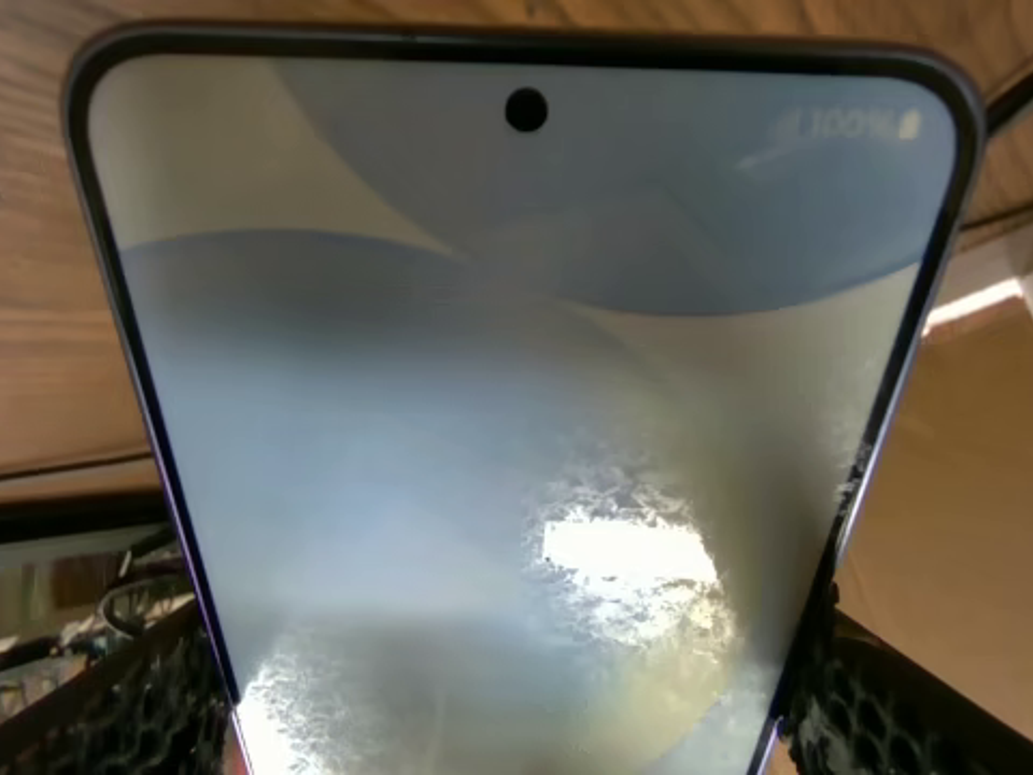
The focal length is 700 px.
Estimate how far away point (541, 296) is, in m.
0.064
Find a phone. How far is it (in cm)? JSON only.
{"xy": [524, 270], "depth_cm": 6.3}
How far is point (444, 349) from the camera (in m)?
0.066
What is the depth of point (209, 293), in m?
0.064
